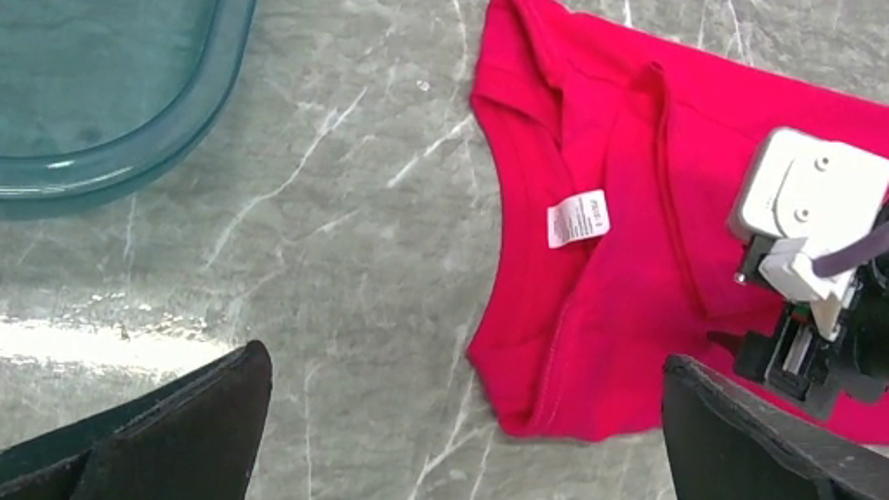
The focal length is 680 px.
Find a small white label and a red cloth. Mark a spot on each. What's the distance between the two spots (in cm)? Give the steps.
Small white label: pixel (580, 219), depth ≈ 37.5 cm
Red cloth: pixel (587, 103), depth ≈ 41.9 cm
Gap in the image plane ≈ 7.7 cm
Depth gap = 41.9 - 37.5 = 4.4 cm
Straight-line distance = sqrt(gap in the image plane^2 + depth gap^2) = sqrt(7.7^2 + 4.4^2) = 8.9 cm
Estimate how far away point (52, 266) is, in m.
0.296
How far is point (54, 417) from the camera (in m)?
0.284
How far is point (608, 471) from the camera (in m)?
0.380
